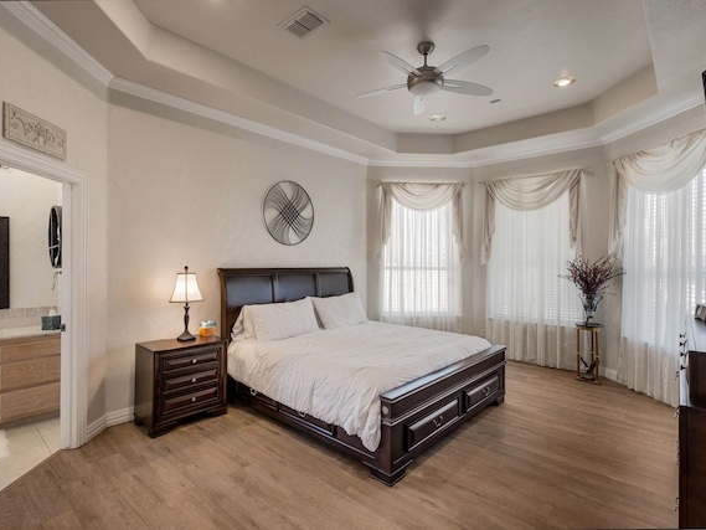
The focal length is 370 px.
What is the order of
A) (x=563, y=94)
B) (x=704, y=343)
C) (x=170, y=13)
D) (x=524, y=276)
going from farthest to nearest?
(x=524, y=276)
(x=563, y=94)
(x=170, y=13)
(x=704, y=343)

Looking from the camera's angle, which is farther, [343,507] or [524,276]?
[524,276]

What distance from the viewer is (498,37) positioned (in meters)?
2.89

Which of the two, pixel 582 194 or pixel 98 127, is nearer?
pixel 98 127

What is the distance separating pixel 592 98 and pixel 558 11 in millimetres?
1834

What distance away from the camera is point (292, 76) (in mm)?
3495

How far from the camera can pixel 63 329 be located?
106 inches

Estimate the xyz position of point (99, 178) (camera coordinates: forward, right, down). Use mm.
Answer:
(2899, -2007, -687)

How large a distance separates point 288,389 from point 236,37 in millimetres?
2778

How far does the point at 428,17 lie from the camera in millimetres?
2634

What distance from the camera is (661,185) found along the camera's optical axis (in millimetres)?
3620

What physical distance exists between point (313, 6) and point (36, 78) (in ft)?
5.74

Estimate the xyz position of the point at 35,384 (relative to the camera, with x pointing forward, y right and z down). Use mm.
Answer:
(3174, -2763, 1036)

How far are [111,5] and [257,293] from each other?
2.57 metres

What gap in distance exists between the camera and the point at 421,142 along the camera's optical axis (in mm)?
5212

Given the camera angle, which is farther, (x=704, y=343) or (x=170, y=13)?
(x=170, y=13)

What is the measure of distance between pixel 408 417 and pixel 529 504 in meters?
0.80

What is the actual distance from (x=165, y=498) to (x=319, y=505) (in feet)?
2.97

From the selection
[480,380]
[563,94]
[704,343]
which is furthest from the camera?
[563,94]

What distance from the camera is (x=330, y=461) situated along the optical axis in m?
2.59

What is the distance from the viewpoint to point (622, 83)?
11.9 ft

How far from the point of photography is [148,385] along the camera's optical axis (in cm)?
291

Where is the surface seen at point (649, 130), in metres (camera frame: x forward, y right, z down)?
(3.83, 3.04, -1.38)
